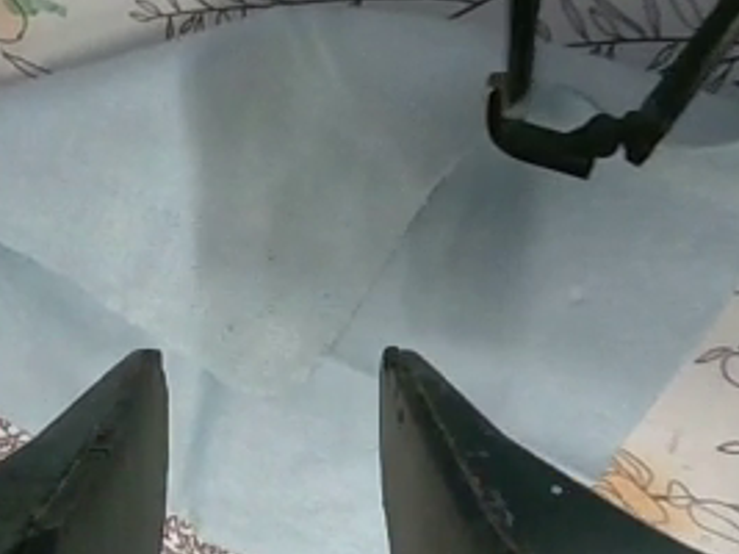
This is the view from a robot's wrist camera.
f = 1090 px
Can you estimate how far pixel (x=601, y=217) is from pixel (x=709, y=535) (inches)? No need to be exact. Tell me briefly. Going straight from pixel (x=709, y=535) to pixel (x=601, y=217) covers 2 inches.
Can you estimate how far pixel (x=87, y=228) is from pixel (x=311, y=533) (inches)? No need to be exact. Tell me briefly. Going straight from pixel (x=311, y=533) to pixel (x=87, y=228) covers 3 inches.
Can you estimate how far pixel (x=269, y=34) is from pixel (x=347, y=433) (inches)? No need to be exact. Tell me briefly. Going straight from pixel (x=347, y=433) to pixel (x=269, y=34) covers 3 inches.
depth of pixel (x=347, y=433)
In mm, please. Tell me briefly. Along the camera's viewing axis, pixel (x=347, y=433) is 177 millimeters out.
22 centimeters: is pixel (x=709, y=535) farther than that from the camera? no
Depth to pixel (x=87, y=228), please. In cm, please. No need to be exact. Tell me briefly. Pixel (x=87, y=228) lies at roughly 17 centimeters from the camera.
